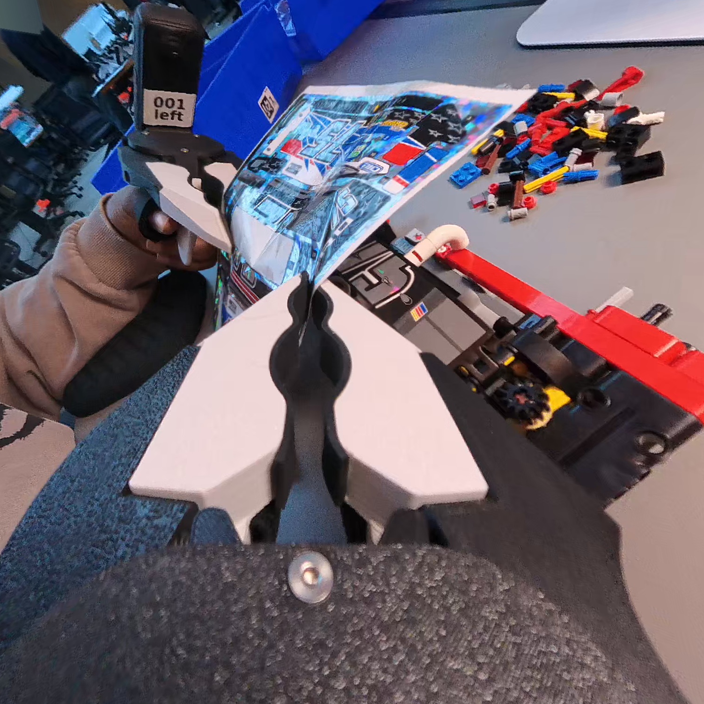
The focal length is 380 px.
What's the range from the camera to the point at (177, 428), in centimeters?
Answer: Close to 7.3 centimeters.
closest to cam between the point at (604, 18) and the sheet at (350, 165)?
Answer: Going with the sheet at (350, 165).
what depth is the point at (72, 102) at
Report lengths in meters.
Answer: Somewhere near 3.312 meters.
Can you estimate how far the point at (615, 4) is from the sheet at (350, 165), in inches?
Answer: Looks like 10.9 inches.
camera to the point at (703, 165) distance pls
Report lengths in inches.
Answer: Estimated at 7.4 inches.
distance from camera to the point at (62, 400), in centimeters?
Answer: It's 37.0 centimeters away.
